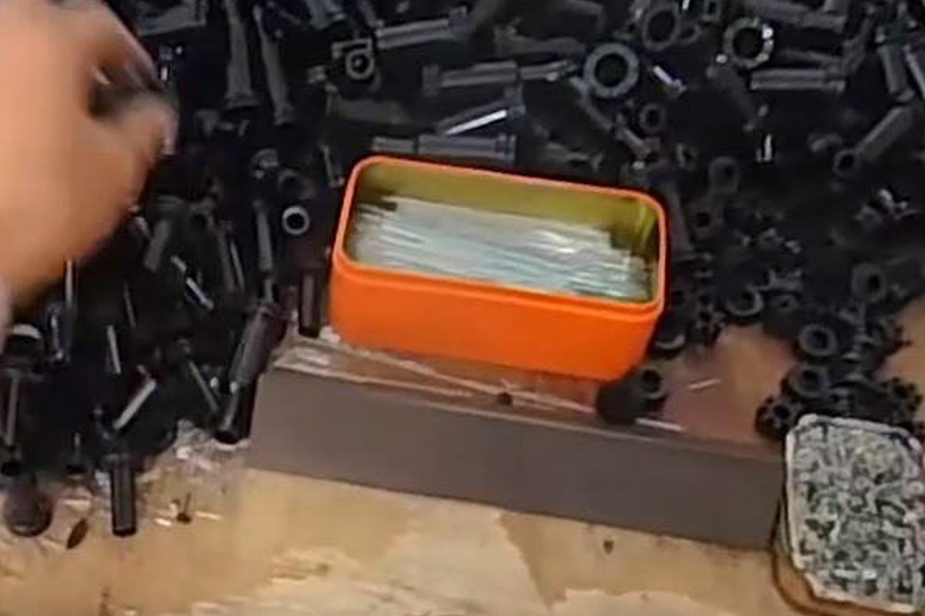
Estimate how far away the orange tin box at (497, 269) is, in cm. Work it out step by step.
Endpoints: (331, 247), (666, 297)
Real span ~ 15.5 cm
Span in the image = sqrt((666 - 331)**2 + (297 - 247)**2) = 339 px
Focal length ~ 1160 px
Distance = focal length * real span / span in the image = 1160 * 15.5 / 339 = 53.0 cm
